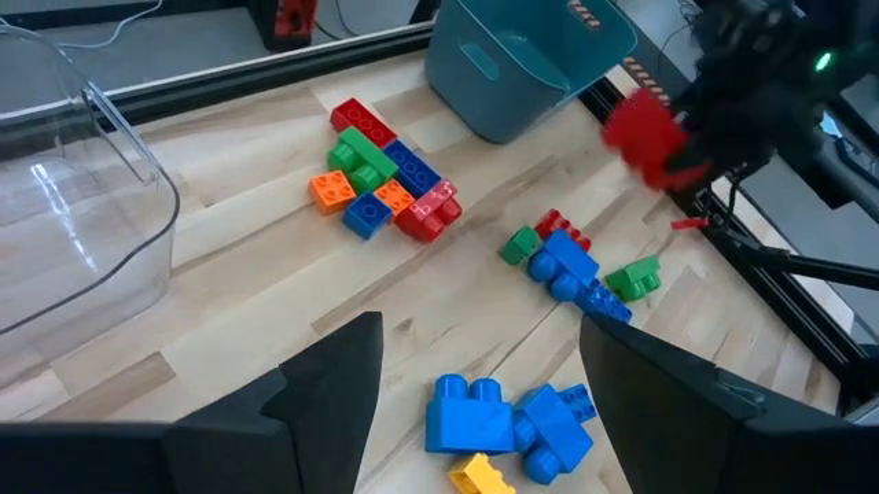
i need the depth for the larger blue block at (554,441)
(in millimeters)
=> About 368 mm from the camera.
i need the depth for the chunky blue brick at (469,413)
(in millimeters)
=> About 347 mm from the camera.
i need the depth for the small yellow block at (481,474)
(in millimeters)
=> About 330 mm from the camera.
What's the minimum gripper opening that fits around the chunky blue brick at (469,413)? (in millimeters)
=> I'd put it at 69 mm.
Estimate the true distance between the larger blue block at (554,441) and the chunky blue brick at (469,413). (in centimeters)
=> About 8.1 cm, straight-line.
